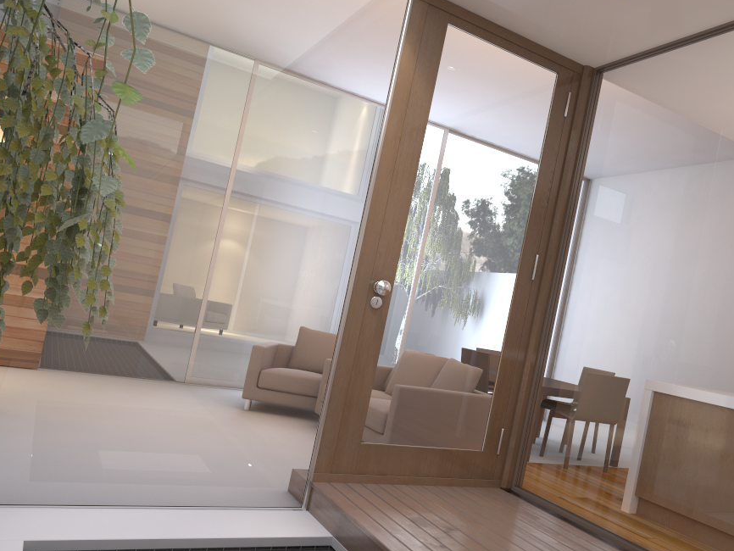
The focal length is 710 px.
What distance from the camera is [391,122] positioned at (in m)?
3.62

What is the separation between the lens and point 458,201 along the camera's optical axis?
3.78 m

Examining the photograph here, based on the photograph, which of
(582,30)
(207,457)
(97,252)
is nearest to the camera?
(97,252)

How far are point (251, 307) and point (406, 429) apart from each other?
1.00 m

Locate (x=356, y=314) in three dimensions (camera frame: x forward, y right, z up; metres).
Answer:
(3.59, -0.04, -0.19)

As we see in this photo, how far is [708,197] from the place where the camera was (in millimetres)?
2970

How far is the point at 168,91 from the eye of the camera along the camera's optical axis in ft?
10.8

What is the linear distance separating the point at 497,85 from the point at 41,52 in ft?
9.12

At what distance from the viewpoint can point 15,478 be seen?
10.3ft

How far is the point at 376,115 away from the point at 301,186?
510 mm

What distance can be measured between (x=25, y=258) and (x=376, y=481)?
250cm

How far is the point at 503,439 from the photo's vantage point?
391cm

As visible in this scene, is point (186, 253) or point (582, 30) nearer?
point (186, 253)

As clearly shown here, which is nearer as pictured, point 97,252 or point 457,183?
point 97,252

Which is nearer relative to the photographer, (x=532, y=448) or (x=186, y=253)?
(x=186, y=253)

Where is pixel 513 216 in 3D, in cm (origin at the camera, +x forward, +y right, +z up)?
(390, 79, 33)

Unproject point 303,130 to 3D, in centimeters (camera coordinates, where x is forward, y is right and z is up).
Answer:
(348, -28, 66)

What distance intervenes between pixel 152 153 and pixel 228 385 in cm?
103

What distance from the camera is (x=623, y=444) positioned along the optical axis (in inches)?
124

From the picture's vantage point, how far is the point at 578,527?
10.9 ft

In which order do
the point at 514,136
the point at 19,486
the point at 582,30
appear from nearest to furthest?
the point at 19,486, the point at 582,30, the point at 514,136

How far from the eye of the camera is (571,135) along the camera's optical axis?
3.99m

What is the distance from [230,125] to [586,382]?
207cm
